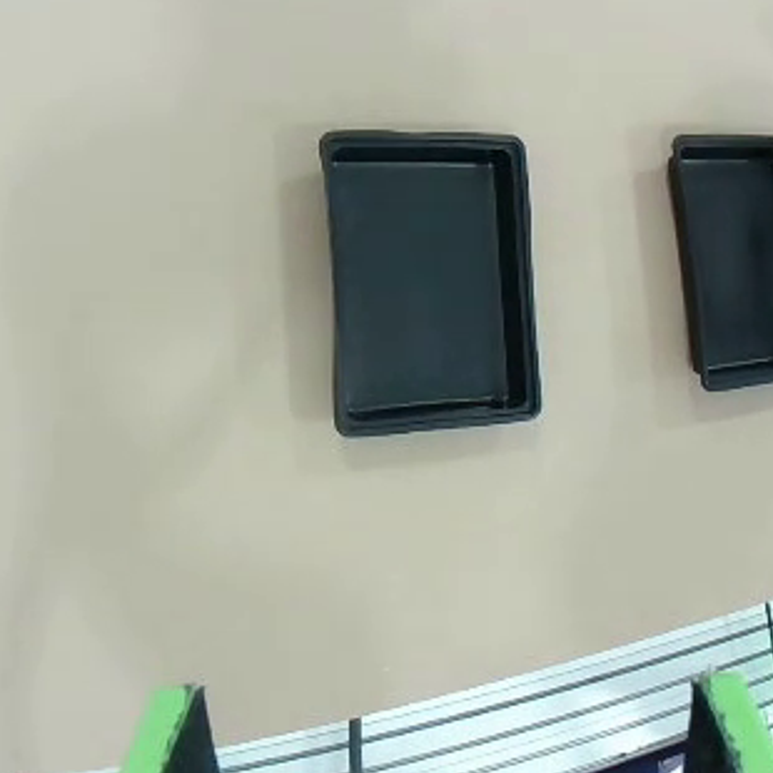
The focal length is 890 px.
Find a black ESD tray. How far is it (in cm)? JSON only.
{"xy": [430, 218], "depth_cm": 58.7}
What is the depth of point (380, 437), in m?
0.587
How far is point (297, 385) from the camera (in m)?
0.566
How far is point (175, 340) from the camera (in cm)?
53.8
